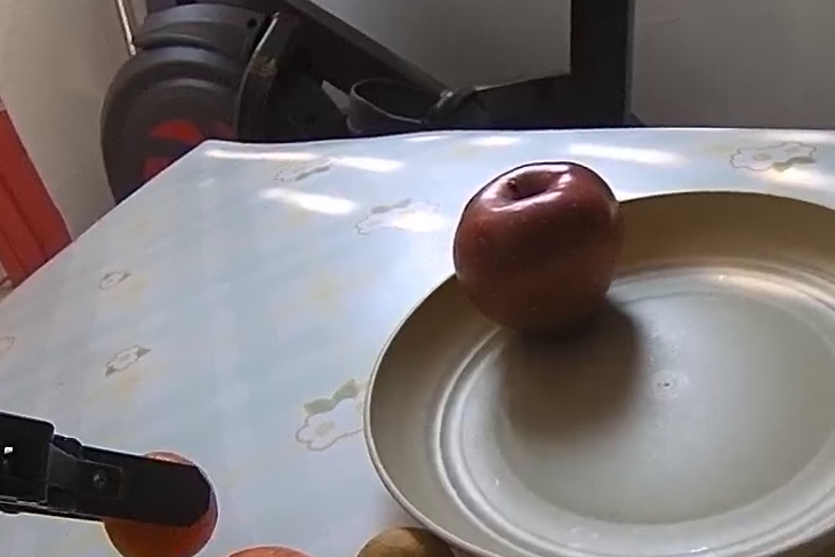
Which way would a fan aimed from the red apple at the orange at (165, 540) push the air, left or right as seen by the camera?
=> left
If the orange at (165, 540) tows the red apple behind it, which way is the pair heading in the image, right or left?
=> left
